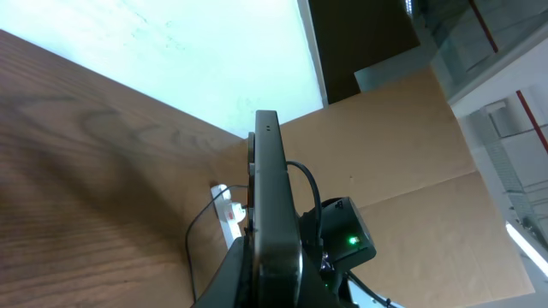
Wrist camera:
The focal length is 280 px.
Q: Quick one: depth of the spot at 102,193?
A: 39.6cm.
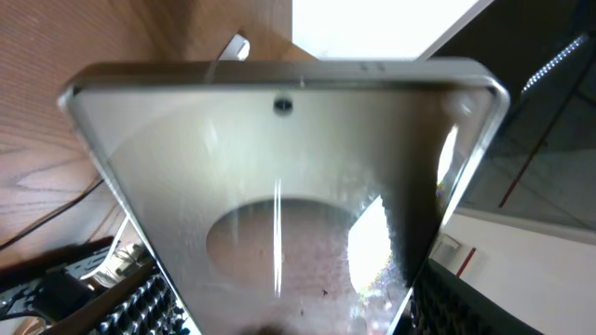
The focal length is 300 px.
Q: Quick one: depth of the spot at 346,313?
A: 10.1cm.
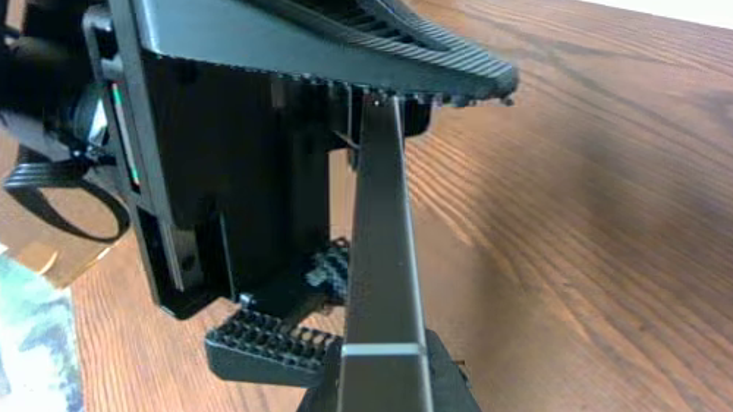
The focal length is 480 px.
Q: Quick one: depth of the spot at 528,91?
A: 55.0cm.
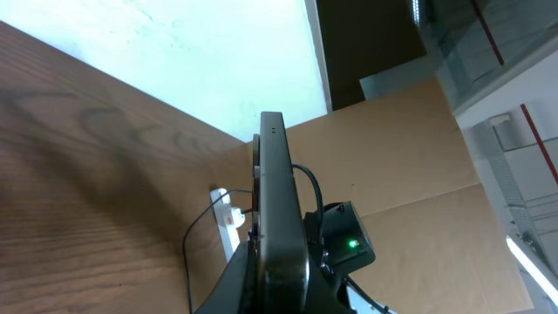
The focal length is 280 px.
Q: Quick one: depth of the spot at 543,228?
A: 283.8cm.
